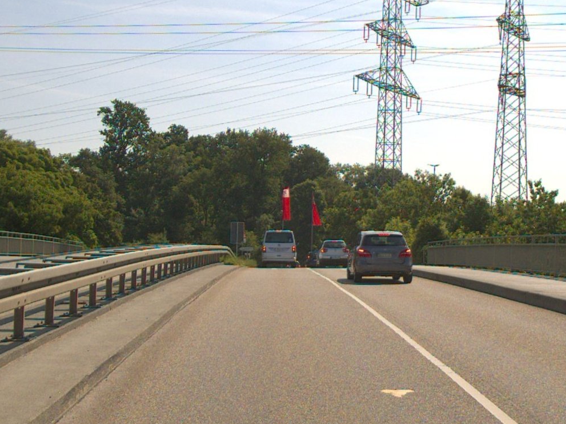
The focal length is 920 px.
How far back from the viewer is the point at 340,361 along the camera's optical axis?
33.0 ft

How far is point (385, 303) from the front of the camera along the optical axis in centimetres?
1853

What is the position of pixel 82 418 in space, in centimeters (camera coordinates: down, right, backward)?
(149, -152, -700)

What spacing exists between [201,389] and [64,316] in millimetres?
4179

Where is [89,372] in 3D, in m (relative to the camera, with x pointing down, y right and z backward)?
(1.38, -1.74, -8.31)

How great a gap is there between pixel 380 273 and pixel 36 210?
1426 inches

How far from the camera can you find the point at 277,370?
31.1 feet

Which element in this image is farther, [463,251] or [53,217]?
[53,217]

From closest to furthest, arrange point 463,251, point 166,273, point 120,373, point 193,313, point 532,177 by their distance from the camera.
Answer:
1. point 120,373
2. point 193,313
3. point 166,273
4. point 463,251
5. point 532,177

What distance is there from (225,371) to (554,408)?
131 inches

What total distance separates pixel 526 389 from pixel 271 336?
4556 mm

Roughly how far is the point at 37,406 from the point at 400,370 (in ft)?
13.5

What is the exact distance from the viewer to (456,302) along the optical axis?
19100 mm

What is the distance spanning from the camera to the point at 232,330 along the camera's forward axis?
13.2 meters

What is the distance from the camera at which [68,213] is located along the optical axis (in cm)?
6145

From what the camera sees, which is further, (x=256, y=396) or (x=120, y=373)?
(x=120, y=373)

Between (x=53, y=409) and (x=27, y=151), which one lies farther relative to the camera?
(x=27, y=151)

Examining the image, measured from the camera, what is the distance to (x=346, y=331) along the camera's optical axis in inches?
515

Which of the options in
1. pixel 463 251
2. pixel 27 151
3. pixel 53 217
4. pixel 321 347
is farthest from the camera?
pixel 27 151

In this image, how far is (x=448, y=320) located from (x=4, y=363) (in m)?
8.54

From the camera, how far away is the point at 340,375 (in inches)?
359

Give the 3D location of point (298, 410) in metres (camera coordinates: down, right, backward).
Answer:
(1.52, 0.12, -7.40)

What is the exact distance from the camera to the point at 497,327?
13888 millimetres
